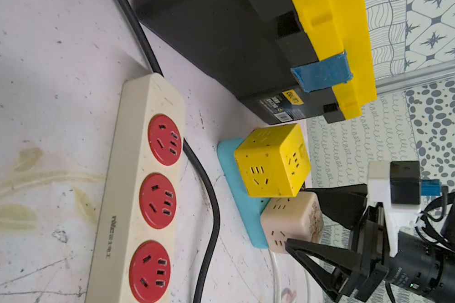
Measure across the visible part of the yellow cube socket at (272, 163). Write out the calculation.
Physical span ≈ 8.1 cm
Endpoints: (239, 171), (308, 155)
Span in pixels = √((308 − 239)² + (171 − 155)²) = 71 px
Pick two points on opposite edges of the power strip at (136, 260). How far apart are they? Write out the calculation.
Physical span ≈ 5.3 cm
Endpoints: (93, 256), (174, 264)
Span in pixels = √((174 − 93)² + (264 − 256)²) = 81 px
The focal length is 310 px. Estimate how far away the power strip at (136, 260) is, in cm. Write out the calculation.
Distance from the camera = focal length × physical span / span in pixels = 310 × 5.3 / 81 = 20.3 cm
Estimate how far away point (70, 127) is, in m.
0.20
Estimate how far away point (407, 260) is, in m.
0.33
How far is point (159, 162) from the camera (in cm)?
22.5
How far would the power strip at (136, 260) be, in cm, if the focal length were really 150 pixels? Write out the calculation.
Distance from the camera = focal length × physical span / span in pixels = 150 × 5.3 / 81 = 9.8 cm
